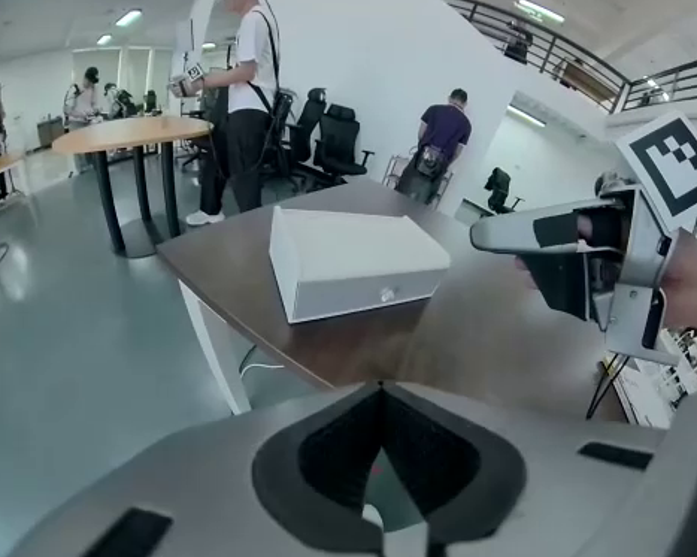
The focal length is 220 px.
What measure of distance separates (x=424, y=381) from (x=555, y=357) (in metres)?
0.346

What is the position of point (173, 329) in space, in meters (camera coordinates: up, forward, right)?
(-0.265, 1.044, -0.926)

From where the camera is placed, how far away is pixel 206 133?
1.079 metres

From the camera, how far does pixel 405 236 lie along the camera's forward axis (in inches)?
14.56

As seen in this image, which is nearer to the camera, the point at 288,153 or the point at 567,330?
the point at 567,330

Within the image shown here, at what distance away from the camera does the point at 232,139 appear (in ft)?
3.753

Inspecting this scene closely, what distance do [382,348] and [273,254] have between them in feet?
0.697

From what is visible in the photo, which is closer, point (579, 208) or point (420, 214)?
point (579, 208)

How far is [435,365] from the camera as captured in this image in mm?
282

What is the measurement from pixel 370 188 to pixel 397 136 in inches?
85.24

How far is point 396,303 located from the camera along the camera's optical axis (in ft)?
1.154

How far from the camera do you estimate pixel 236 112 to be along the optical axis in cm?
105.1

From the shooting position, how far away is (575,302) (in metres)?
0.142

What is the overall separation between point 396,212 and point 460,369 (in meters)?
0.529

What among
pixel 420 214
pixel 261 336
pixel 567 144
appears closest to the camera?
pixel 261 336

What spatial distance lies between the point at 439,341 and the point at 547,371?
24.4cm

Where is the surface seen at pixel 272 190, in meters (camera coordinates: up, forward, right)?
(1.004, 2.462, -0.887)

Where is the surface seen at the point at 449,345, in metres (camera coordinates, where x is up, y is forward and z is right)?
(-0.104, 0.314, 0.153)

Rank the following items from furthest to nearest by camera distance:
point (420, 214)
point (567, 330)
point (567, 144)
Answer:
point (567, 144)
point (420, 214)
point (567, 330)

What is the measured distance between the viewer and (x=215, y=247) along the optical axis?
35.3cm

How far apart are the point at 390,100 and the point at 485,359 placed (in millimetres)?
2962

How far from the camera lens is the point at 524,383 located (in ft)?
0.930

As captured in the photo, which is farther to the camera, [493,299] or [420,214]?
[420,214]
